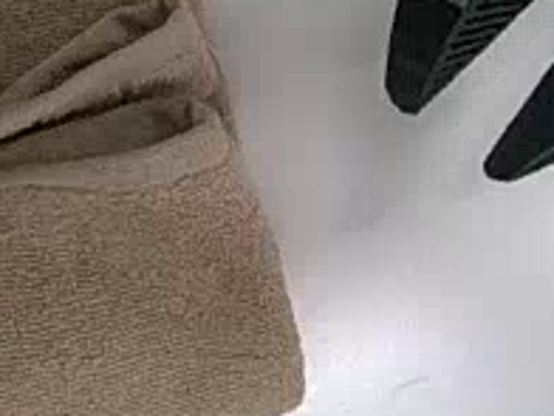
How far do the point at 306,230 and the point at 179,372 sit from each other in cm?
8.8

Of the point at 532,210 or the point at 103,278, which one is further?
the point at 532,210

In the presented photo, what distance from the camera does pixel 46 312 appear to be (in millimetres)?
211

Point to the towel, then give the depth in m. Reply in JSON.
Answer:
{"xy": [117, 290], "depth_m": 0.222}

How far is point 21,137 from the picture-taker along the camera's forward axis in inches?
7.84

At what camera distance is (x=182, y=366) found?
0.24 m

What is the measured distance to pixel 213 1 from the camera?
0.780ft

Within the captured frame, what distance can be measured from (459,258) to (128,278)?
18.7 cm

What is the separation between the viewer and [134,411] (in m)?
0.23

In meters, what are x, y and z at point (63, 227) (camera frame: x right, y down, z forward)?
(-0.075, 0.007, 0.209)

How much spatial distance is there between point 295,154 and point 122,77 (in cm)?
9.1

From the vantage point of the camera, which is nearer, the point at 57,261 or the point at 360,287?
the point at 57,261

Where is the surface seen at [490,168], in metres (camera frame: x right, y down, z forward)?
(0.083, -0.016, 0.260)

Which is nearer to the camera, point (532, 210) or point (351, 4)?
point (351, 4)

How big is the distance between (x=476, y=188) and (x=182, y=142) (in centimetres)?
17.7

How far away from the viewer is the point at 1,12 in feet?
0.66

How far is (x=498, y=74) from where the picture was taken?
1.066 feet

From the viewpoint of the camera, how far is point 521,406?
0.39 meters
